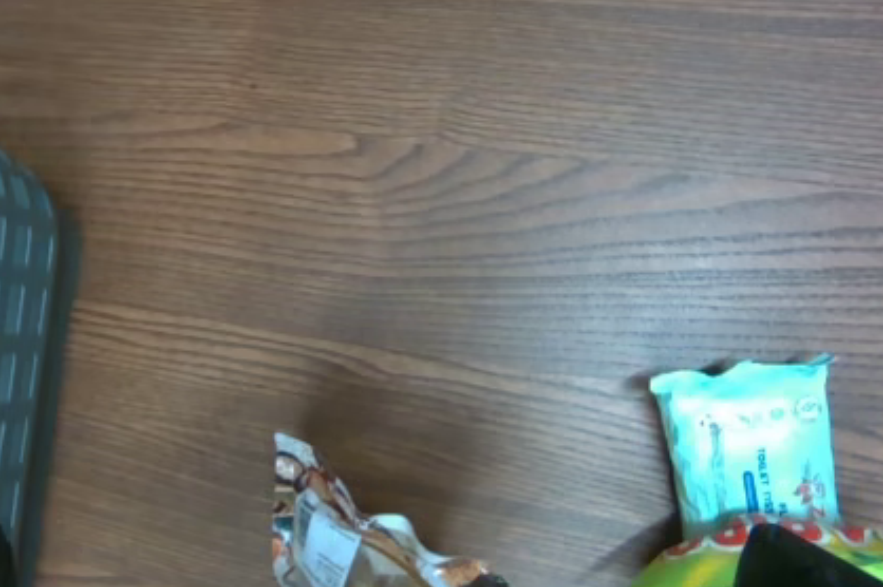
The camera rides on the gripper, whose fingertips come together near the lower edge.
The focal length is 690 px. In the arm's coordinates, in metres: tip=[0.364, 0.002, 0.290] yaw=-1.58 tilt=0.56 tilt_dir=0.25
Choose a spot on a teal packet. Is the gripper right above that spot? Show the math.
Teal packet: at (744, 414)
Spot straight below the gripper: (446, 426)
Gap right in the image: about 0.143 m
Gap up in the image: about 0.010 m
Image right, in the arm's axes = (cos(yaw), sin(yaw)) = (cos(-1.58), sin(-1.58)) = (-0.009, -1.000)
Image up, in the arm's axes = (-sin(yaw), cos(yaw)) = (1.000, -0.009)
Move = gap right * image right + gap up * image up = 0.143 * (-0.009, -1.000) + 0.010 * (1.000, -0.009) = (0.009, -0.143) m
Goal = tip + move = (0.364, 0.002) + (0.009, -0.143) = (0.373, -0.141) m
Length of the move = sqrt(0.009^2 + (-0.143)^2) = 0.143 m
Lined up (within 0.02 m)? 0.143 >= 0.02, so no
